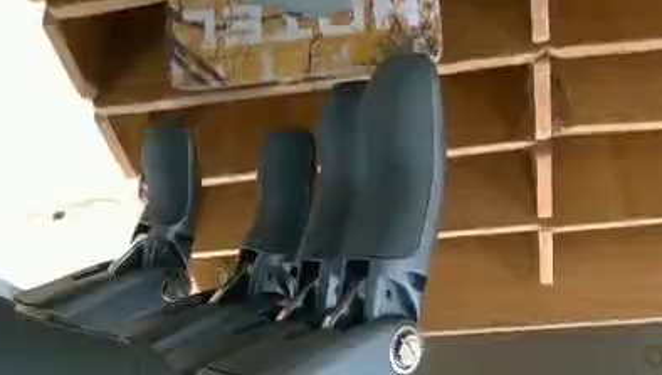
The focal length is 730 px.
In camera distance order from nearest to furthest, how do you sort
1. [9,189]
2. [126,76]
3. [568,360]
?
[126,76] < [568,360] < [9,189]

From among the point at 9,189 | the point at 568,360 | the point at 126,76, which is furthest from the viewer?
the point at 9,189

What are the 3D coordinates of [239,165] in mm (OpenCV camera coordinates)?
(-23, -6, 189)

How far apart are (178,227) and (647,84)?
0.376ft

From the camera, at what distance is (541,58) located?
15.7 centimetres

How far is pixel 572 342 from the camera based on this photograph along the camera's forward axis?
11.86 inches

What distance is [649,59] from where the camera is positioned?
172 mm

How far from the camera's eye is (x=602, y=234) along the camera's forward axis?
0.209m

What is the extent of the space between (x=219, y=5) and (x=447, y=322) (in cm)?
11.2

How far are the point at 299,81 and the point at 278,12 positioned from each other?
0.046 feet

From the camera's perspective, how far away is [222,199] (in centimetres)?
21.1

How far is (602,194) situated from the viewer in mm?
187

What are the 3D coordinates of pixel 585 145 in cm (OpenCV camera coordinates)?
(6.9, -1.1, 19.3)

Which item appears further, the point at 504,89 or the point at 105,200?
the point at 105,200

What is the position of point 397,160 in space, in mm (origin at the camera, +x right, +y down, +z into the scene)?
(12, -5, 131)

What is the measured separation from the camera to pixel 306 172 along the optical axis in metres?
0.159

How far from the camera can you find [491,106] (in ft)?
0.590

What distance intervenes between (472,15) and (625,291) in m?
0.093

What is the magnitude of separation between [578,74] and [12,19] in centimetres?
22.5

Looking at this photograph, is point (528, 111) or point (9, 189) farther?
point (9, 189)

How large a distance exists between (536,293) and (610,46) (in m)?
0.081

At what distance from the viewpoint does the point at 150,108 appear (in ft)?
0.572
